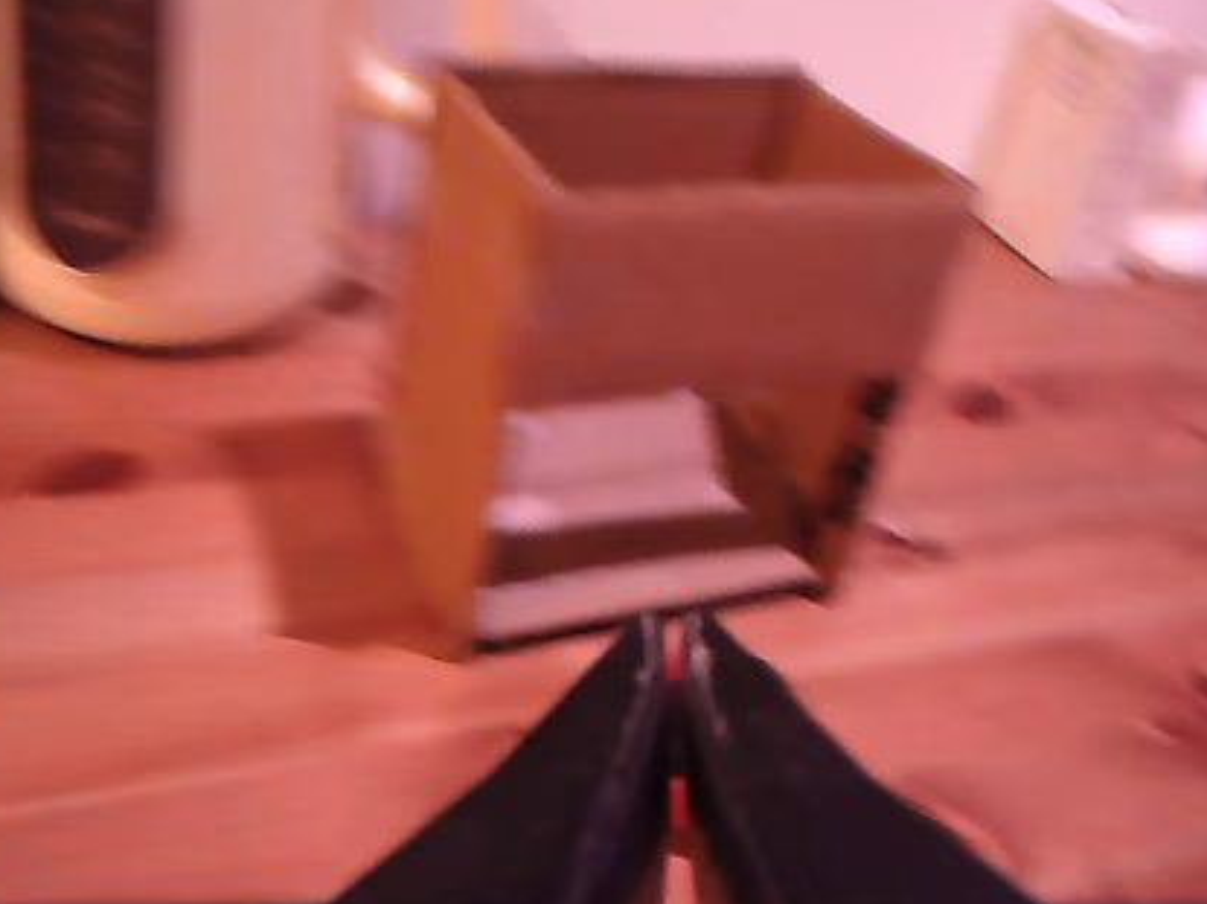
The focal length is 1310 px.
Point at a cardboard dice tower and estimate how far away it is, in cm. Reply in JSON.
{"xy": [673, 283], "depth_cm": 39.3}
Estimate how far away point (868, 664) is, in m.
0.477
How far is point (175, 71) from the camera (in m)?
0.494
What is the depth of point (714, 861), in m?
0.101
